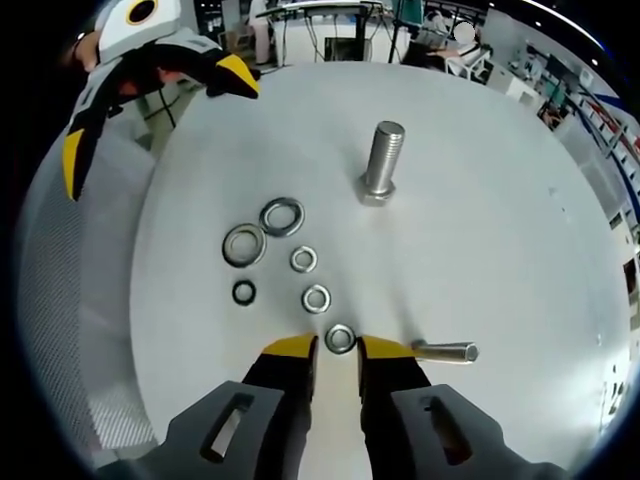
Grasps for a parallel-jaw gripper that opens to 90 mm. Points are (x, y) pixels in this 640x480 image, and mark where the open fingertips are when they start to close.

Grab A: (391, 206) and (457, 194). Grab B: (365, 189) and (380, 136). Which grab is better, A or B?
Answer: B

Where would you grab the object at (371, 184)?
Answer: [[345, 168], [415, 160]]

